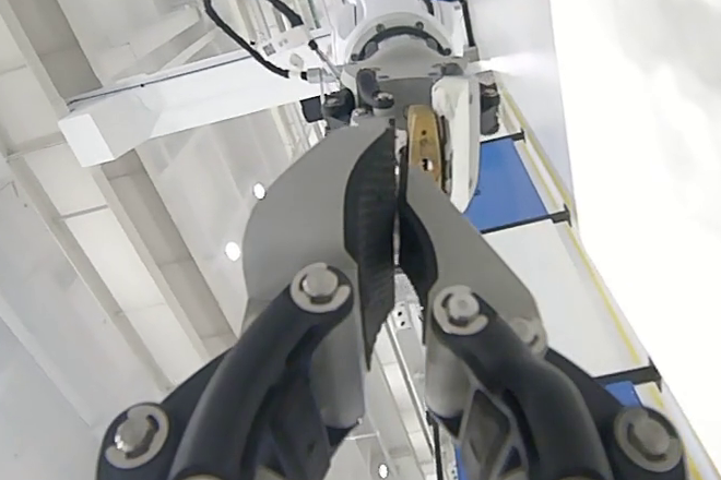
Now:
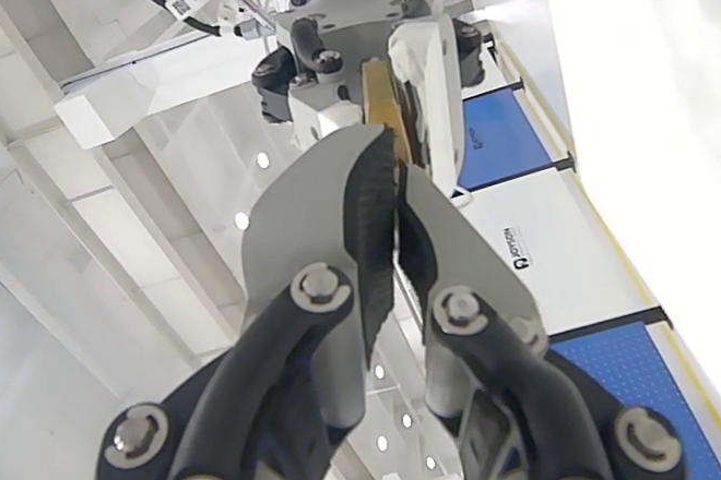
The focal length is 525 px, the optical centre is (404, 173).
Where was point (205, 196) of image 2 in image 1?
[199, 224]
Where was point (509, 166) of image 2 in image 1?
[505, 215]
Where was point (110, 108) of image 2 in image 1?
[114, 128]
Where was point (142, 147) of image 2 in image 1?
[141, 170]
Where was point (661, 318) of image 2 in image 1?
[650, 377]
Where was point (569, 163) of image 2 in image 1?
[565, 216]
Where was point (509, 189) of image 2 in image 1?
[504, 237]
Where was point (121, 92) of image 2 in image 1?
[126, 113]
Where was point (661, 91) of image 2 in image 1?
[656, 156]
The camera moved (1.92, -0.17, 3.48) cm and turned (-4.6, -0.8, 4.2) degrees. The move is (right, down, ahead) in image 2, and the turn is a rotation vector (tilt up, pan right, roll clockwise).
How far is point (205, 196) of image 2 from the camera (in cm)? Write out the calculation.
In image 1: (199, 224)
Lens distortion: small
Corrected for the turn = (199, 224) rotated by (4.6, 0.8, -4.2) degrees = (211, 196)
Shift in x = 211 - 205 = 6 px, too small to triangulate
Estimated depth ~ 470.2 cm
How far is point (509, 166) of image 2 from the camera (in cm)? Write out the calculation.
In image 1: (505, 215)
Lens distortion: small
Corrected for the turn = (505, 215) rotated by (4.6, 0.8, -4.2) degrees = (514, 165)
Shift in x = 514 - 509 = 5 px, too small to triangulate
Estimated depth ~ 391.9 cm
